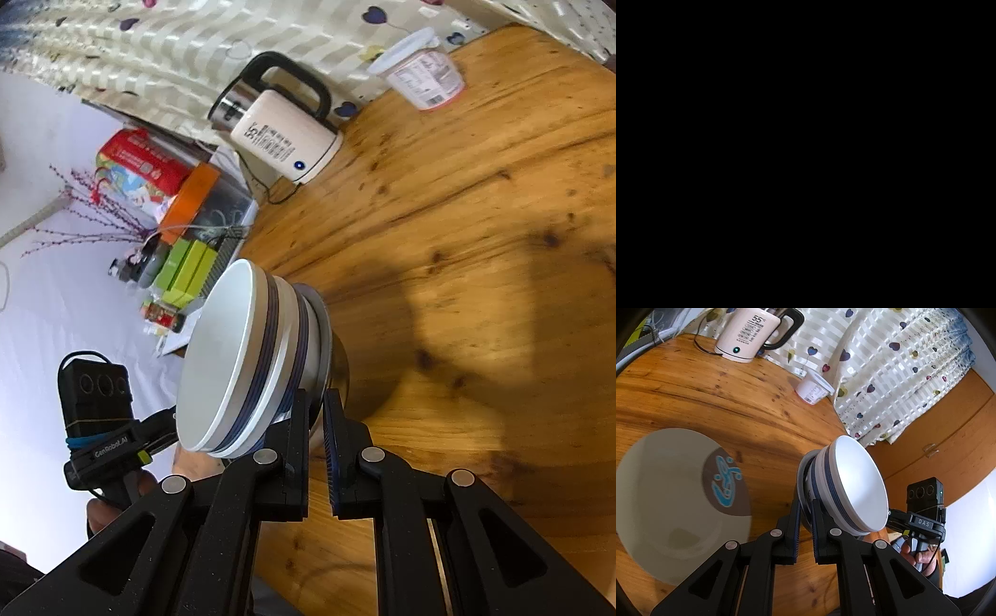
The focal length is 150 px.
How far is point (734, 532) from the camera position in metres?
0.113

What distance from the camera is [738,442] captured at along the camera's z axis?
0.657 feet

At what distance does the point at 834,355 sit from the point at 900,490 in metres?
0.969

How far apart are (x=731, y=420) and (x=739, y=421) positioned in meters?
0.014

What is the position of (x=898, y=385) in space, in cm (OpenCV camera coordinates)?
(62.0, -54.0, 70.3)

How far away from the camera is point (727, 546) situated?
6.2cm

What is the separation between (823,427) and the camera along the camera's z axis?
44.3 centimetres

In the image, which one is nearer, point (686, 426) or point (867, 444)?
point (686, 426)

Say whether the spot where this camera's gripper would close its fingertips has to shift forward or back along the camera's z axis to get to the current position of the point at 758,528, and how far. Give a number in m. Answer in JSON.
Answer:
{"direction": "forward", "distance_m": 0.029}

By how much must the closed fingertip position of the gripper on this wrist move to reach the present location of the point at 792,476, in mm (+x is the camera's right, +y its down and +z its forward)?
(-21, -19, 113)

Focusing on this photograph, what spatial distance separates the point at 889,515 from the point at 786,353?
657 mm

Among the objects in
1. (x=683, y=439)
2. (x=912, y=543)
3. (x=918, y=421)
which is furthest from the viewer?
(x=918, y=421)

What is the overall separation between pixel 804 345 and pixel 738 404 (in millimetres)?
496

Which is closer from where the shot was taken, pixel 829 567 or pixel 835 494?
pixel 835 494

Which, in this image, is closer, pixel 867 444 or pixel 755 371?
pixel 755 371

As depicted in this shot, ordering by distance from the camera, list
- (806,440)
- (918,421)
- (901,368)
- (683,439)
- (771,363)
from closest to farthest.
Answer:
1. (683,439)
2. (806,440)
3. (771,363)
4. (901,368)
5. (918,421)

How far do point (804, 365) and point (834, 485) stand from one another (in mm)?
680

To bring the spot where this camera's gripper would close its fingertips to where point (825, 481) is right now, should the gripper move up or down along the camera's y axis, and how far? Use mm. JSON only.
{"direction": "up", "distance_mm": 22}

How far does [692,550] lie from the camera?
0.261 ft

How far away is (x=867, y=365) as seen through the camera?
52.8 cm

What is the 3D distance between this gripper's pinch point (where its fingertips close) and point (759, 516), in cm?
7.3

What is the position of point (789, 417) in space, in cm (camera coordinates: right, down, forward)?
(-3.7, -11.6, 33.2)

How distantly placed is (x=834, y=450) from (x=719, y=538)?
0.132 metres

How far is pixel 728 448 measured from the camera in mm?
184

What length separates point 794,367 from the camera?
0.572m

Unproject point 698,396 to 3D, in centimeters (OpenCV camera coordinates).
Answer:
(-18.4, -12.2, 18.0)

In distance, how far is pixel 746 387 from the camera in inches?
11.15
